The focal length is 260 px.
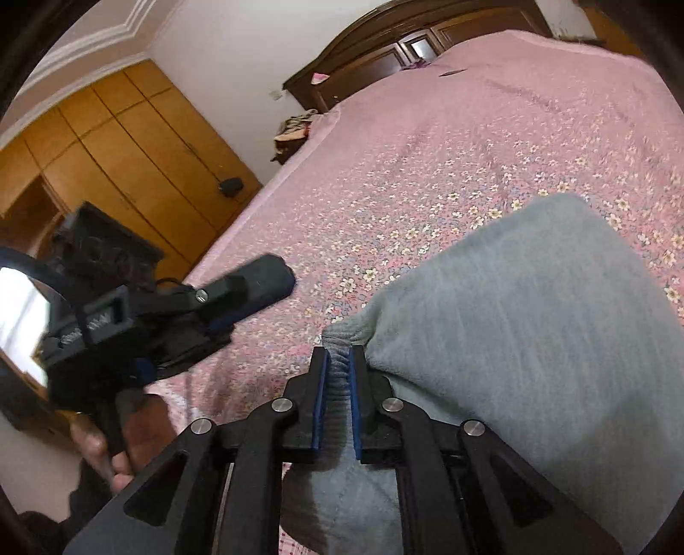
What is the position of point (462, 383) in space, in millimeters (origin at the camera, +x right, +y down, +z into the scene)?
(45, 34, 84)

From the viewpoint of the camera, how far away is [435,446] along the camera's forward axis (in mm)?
63

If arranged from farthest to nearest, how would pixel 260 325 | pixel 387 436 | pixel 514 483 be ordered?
1. pixel 260 325
2. pixel 387 436
3. pixel 514 483

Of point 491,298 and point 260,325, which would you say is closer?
point 491,298

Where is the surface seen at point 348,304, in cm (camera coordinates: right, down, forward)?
(0.8, 1.1, 20.0)

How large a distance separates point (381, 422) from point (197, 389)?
0.23 metres

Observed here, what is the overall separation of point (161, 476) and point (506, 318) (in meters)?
0.13

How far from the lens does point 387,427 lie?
0.08m

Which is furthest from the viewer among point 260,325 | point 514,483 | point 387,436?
point 260,325

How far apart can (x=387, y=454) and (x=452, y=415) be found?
0.03 metres

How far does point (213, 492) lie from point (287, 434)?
0.03m

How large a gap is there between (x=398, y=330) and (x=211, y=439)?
87mm

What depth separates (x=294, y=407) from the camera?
0.08 metres

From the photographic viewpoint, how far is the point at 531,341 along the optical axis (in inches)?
2.88

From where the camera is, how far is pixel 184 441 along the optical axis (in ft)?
0.20

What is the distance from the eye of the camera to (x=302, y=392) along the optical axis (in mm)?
95

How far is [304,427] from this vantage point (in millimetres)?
77

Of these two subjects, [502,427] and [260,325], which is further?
[260,325]

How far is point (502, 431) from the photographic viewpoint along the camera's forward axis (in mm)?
66

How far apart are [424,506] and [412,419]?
3.3 cm

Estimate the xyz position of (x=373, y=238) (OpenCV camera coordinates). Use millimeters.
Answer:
(33, -47, 241)

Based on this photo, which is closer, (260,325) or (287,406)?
(287,406)

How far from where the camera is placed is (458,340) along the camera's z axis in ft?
0.31
